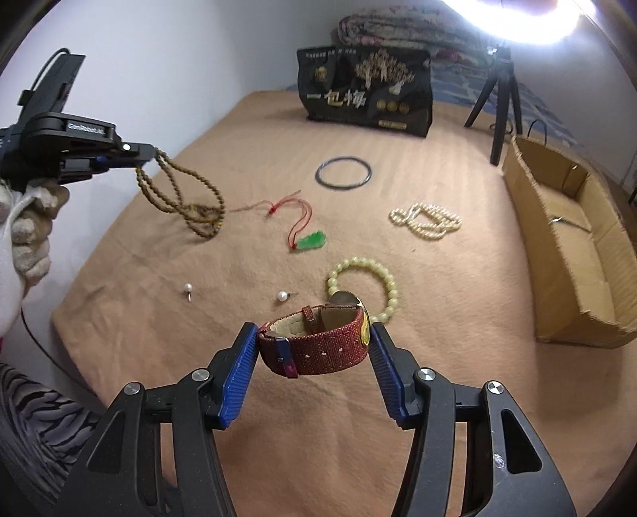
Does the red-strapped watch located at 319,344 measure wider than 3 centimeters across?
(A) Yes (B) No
A
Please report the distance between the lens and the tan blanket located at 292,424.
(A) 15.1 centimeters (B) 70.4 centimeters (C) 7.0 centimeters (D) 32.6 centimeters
A
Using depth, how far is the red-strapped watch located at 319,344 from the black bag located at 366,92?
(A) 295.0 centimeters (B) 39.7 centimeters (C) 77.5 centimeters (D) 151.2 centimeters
B
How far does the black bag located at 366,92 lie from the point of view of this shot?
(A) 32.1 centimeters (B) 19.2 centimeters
A
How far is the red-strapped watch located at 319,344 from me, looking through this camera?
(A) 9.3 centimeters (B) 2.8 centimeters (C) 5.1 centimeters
A
